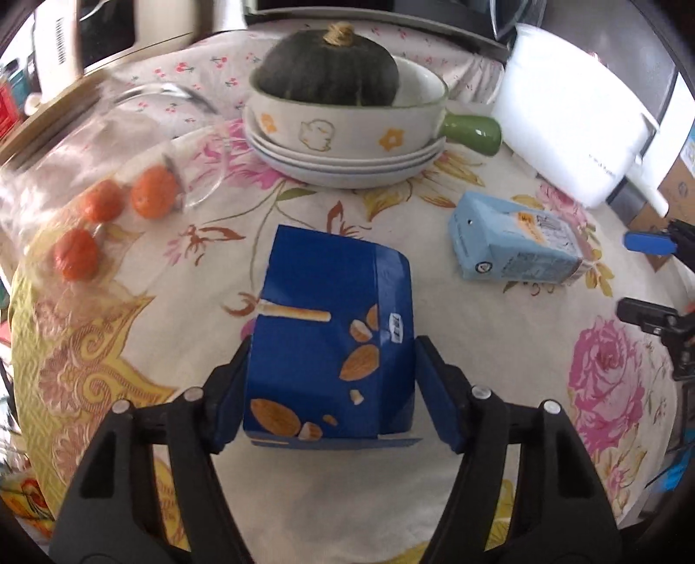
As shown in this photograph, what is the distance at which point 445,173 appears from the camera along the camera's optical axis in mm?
233

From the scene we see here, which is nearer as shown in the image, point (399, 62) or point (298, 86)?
point (298, 86)

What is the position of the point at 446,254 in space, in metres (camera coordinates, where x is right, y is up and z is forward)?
(0.080, 0.014, 0.182)

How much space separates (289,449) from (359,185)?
0.18m

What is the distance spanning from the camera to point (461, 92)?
0.36 meters

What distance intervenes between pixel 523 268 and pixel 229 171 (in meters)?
0.25

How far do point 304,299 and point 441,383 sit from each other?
0.194 ft

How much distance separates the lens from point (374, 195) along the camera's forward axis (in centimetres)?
20.7

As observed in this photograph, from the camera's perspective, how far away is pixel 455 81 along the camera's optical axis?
1.100ft

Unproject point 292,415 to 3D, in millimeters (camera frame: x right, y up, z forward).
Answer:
(-14, -47, 79)

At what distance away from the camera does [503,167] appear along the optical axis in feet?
0.86

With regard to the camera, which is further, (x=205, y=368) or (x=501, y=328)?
(x=501, y=328)

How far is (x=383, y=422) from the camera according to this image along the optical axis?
85 mm

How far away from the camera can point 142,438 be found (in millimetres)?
54

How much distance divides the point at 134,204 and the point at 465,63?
0.51m

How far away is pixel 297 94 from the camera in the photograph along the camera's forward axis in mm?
143

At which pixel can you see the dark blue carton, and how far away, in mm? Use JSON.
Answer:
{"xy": [329, 342], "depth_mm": 95}

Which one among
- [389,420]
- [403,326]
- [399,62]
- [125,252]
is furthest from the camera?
[399,62]
